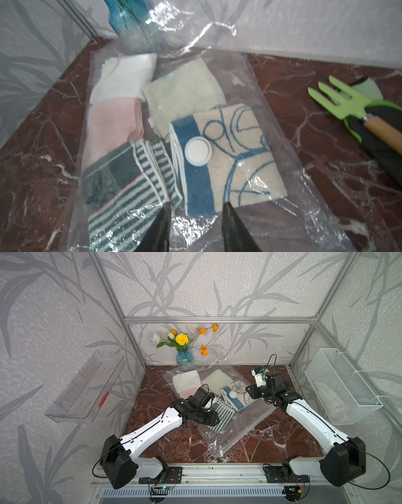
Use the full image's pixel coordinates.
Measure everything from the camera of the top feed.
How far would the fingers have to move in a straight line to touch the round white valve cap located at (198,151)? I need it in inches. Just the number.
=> 7.6
